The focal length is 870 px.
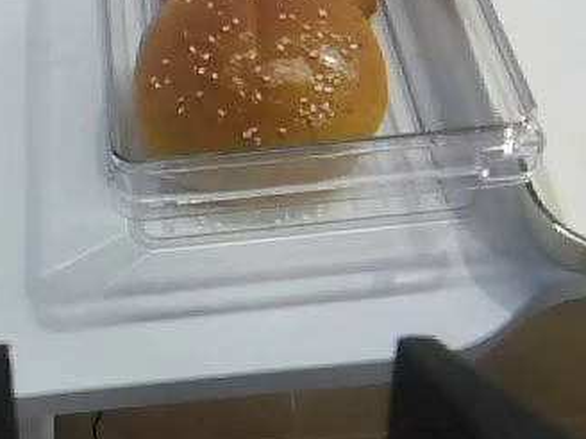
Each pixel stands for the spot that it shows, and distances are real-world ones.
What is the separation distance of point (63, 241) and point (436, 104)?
6.06 inches

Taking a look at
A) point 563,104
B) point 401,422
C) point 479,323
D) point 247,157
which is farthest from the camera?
point 563,104

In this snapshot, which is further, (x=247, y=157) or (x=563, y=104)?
(x=563, y=104)

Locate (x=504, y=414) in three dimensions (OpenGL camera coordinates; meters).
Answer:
(0.023, -0.021, -0.098)

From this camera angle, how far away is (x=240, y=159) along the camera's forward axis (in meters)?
0.27

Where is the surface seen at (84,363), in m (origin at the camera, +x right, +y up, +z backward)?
(-0.068, -0.047, -0.281)

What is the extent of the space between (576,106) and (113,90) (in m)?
0.18

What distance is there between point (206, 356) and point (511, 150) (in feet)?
0.38

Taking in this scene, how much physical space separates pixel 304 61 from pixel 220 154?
0.06 m

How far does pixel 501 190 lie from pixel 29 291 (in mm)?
173

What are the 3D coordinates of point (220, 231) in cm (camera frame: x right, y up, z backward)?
(-2.5, -0.4, -29.7)

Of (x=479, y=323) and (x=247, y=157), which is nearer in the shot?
(x=247, y=157)

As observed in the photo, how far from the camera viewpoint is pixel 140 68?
1.041ft

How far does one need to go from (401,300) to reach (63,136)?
14.3 centimetres

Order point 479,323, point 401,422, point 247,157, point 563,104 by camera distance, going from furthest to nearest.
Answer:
point 563,104
point 479,323
point 247,157
point 401,422

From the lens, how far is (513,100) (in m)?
0.30

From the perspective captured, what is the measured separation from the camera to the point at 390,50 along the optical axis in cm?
36.8

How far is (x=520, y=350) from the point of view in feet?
3.94

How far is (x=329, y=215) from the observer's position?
30.6cm

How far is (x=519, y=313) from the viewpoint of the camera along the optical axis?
0.30 meters

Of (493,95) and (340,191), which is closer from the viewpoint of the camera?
(340,191)

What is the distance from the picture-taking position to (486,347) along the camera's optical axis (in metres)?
0.30

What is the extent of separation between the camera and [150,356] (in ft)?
0.93
